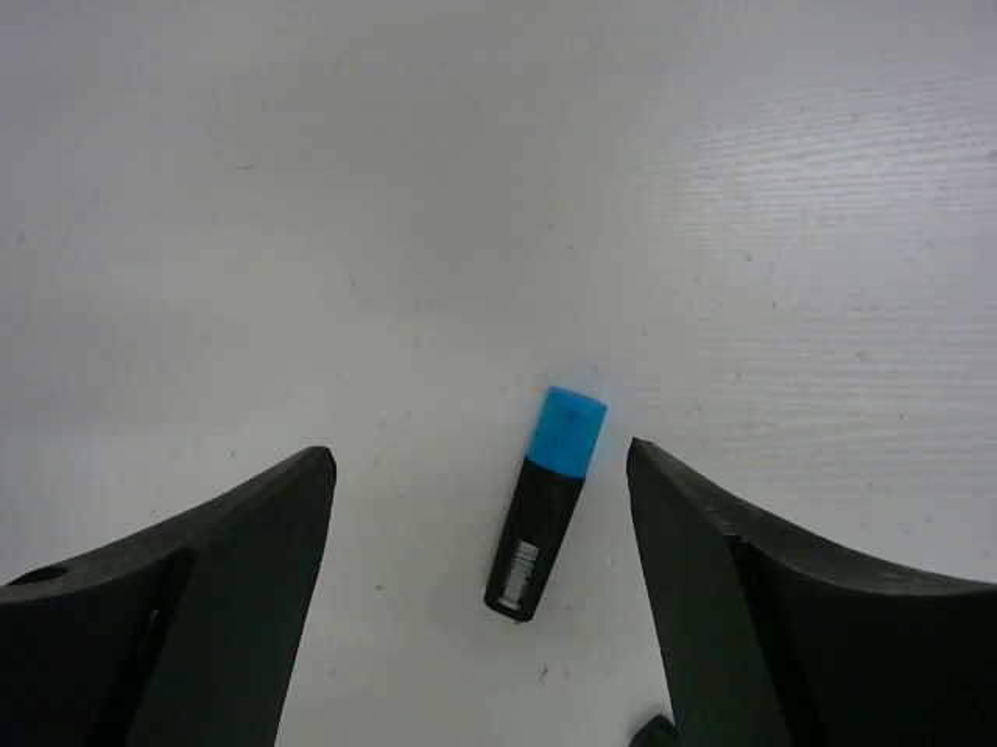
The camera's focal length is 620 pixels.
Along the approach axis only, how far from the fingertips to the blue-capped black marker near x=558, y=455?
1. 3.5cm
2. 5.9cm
2
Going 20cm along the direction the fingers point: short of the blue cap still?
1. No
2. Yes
1
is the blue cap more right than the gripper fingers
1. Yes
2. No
1
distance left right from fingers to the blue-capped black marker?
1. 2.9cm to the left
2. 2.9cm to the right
2
